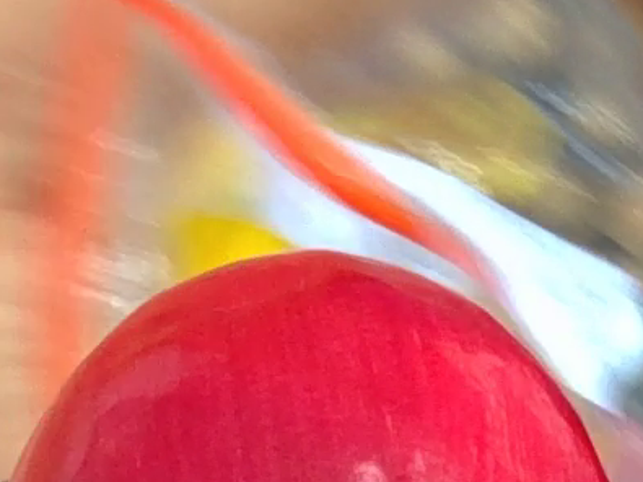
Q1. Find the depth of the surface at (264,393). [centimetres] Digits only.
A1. 10.4

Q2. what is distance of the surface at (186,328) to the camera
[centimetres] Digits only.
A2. 11.3

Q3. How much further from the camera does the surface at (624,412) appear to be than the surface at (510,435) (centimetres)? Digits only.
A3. 20.3

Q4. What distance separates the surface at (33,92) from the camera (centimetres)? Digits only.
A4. 33.4

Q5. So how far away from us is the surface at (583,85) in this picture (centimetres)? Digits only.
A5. 40.6

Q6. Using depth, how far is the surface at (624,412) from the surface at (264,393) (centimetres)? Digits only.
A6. 23.1

